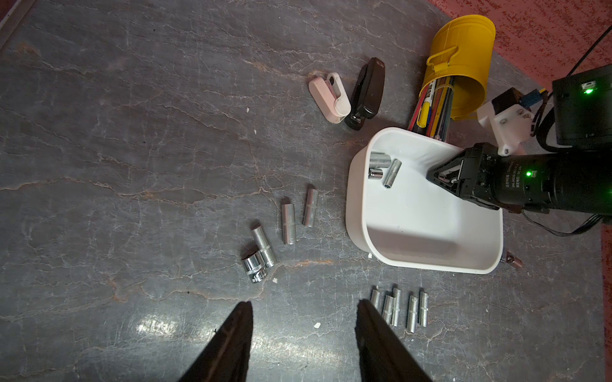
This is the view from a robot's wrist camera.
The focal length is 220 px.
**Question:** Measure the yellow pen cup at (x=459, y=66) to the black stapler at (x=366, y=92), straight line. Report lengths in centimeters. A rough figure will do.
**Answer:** 15 cm

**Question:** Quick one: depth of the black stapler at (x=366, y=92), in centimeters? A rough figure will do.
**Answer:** 30 cm

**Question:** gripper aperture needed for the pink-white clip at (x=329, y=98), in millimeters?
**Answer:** 42 mm

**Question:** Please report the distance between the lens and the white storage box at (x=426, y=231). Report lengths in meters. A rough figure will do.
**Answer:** 0.35 m

